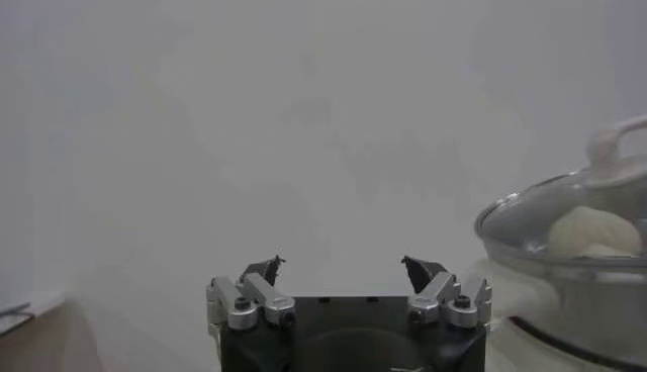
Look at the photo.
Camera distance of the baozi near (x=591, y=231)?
The depth is 319 millimeters.
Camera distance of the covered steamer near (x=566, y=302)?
The depth is 223 millimeters.
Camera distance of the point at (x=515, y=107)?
The depth is 572 millimeters.
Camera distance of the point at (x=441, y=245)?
The depth is 593 millimeters.
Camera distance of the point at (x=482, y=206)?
The depth is 587 millimeters.
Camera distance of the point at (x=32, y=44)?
The depth is 539 millimeters.
